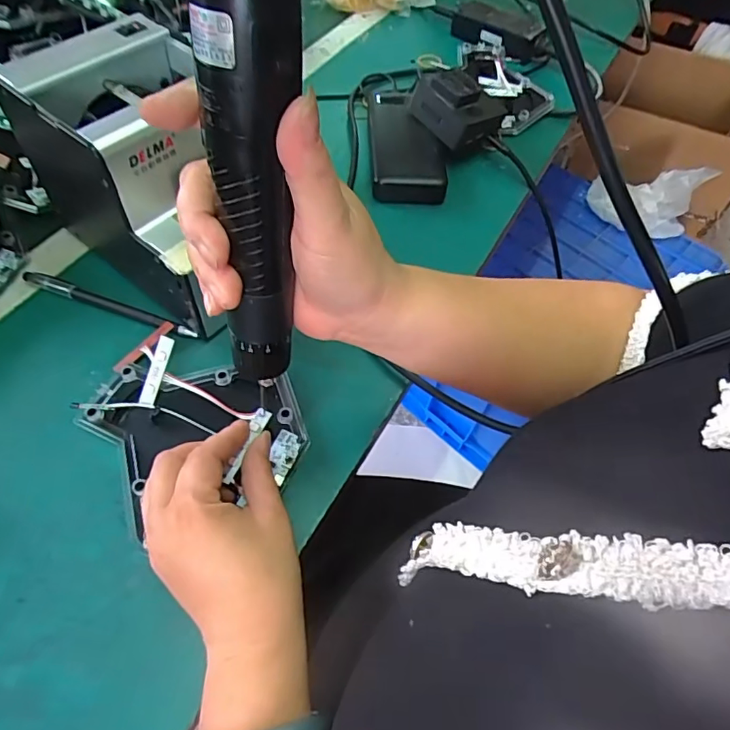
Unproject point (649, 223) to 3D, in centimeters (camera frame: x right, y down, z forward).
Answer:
(59.1, -29.3, 109.9)

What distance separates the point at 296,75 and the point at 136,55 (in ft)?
0.904

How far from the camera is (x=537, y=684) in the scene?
156mm

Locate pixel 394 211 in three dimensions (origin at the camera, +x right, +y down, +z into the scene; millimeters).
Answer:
(30, -156, 537)

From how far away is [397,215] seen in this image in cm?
54.1

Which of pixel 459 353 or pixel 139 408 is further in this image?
pixel 139 408

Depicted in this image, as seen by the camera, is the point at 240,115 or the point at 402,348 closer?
the point at 240,115

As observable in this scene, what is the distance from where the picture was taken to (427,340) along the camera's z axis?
0.962 ft

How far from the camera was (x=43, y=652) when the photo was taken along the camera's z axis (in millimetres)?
306

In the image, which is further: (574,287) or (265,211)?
(574,287)

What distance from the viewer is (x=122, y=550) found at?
1.112 feet

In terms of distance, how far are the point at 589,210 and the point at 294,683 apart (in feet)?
3.829

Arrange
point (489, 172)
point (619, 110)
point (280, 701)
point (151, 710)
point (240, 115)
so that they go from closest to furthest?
point (240, 115) < point (280, 701) < point (151, 710) < point (489, 172) < point (619, 110)

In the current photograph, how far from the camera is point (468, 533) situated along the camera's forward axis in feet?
0.731

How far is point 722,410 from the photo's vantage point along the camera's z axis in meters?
0.189

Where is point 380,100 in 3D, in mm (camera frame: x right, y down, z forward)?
(18, -297, 596)

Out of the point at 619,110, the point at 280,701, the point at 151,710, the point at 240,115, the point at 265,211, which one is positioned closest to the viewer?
the point at 240,115

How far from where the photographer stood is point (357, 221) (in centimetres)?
24.5

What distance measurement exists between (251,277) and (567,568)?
18.1cm

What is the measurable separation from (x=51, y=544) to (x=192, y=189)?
0.811ft

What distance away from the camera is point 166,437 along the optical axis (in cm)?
37.0

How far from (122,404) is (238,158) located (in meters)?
0.240

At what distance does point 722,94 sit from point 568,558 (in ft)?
5.918
